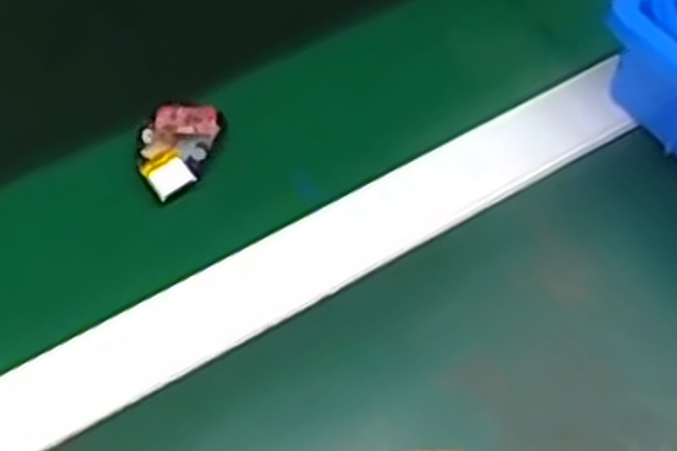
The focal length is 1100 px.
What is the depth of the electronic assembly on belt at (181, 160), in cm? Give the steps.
Endpoints: (169, 103), (169, 202)
True span ≈ 4.9 cm
Span in pixels = 202 - 103 = 99 px
Distance = focal length × true span / span in pixels = 1100 × 4.9 / 99 = 54.4 cm
